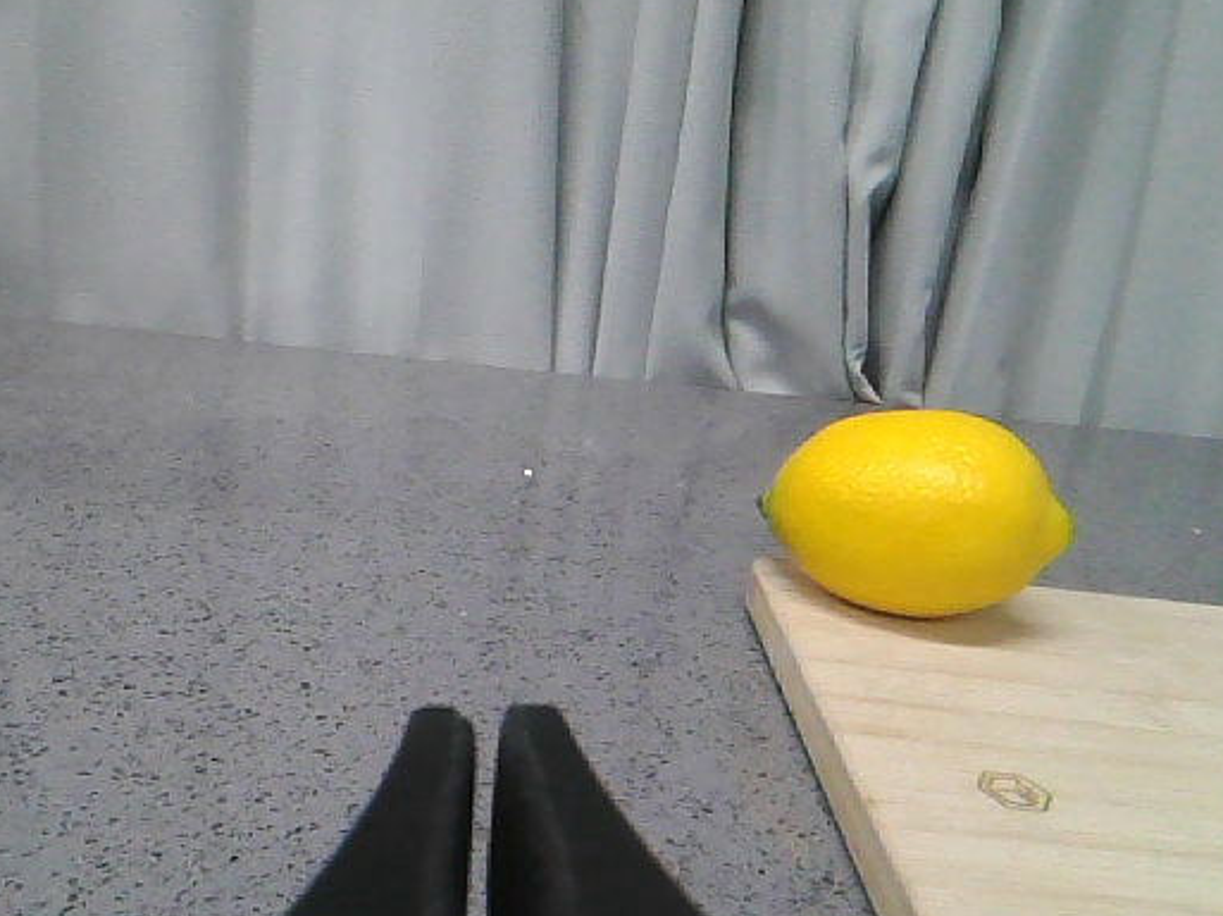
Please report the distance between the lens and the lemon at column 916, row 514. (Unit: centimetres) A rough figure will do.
The camera is 35 cm from the lemon at column 916, row 514.
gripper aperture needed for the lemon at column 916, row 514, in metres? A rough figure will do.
That'd be about 0.08 m.
